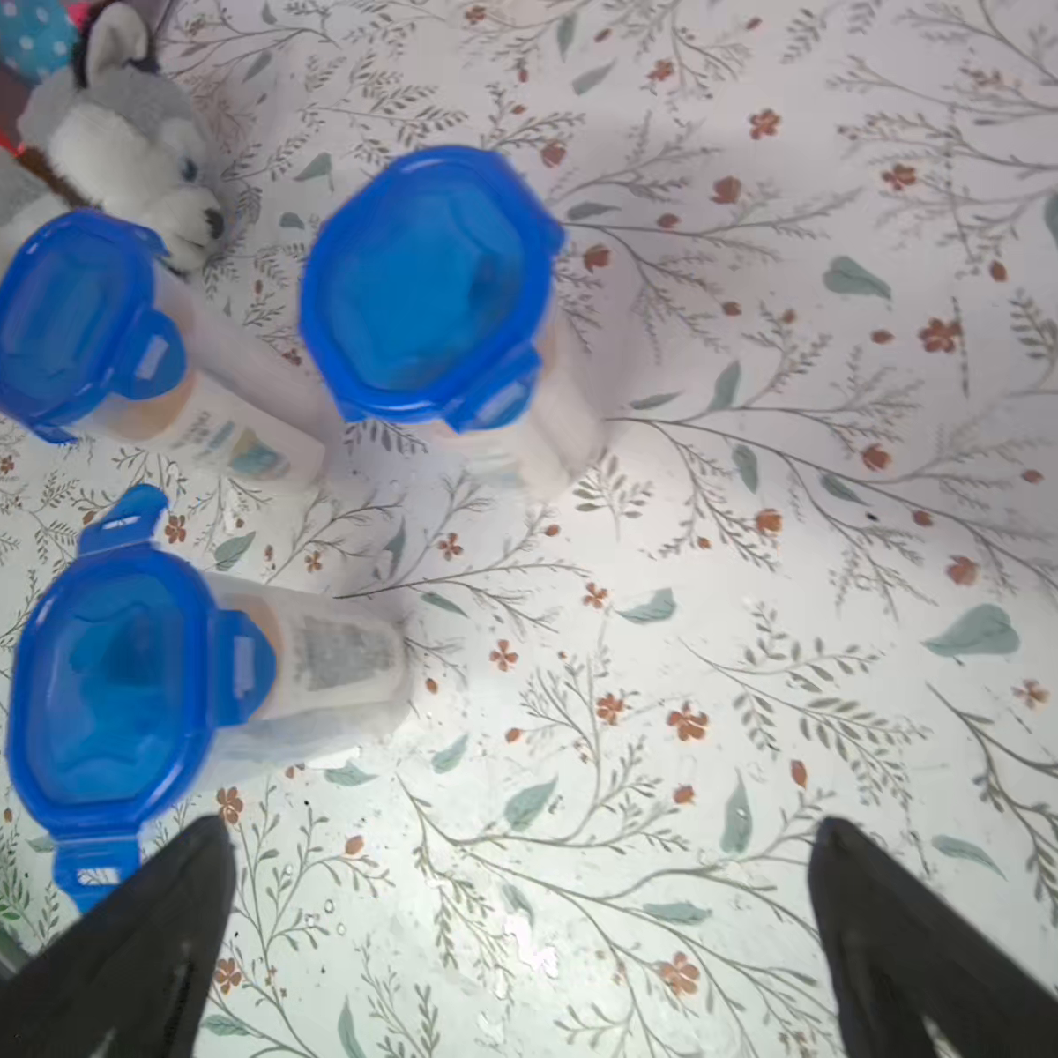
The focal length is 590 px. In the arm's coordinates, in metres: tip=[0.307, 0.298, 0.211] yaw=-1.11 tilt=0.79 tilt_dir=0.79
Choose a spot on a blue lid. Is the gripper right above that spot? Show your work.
Blue lid: pixel (138, 666)
Going straight down, the gripper lands at: (655, 751)
Gap right in the image ≈ -0.144 m
Gap up in the image ≈ 0.030 m
Image right, in the arm's axes = (cos(yaw), sin(yaw)) = (cos(-1.11), sin(-1.11)) = (0.445, -0.896)
Image up, in the arm's axes = (-sin(yaw), cos(yaw)) = (0.896, 0.445)
Move = gap right × image right + gap up × image up = -0.144 × (0.445, -0.896) + 0.030 × (0.896, 0.445) = (-0.037, 0.142) m
Goal = tip + move = (0.307, 0.298) + (-0.037, 0.142) = (0.270, 0.440) m
Length of the move = √((-0.037)² + 0.142²) = 0.147 m
Lined up (within 0.02 m)? 0.147 ≥ 0.02, so no
